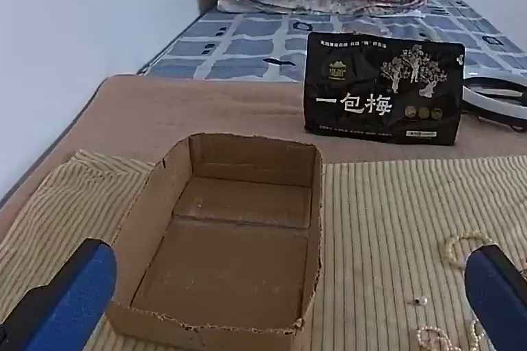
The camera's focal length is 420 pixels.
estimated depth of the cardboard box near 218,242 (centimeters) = 42.3
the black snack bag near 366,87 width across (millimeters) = 152
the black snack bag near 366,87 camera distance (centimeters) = 60.7
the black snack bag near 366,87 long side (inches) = 9.2
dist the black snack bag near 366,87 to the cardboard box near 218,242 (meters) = 0.316
